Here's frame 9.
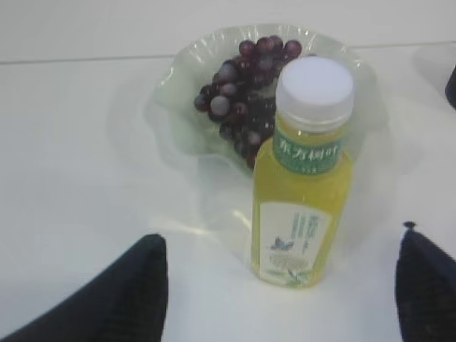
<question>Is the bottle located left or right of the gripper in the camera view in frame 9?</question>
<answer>right</answer>
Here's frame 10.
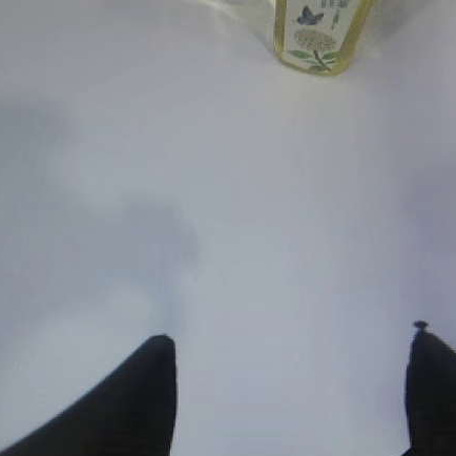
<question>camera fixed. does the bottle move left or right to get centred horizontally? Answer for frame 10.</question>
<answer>left</answer>
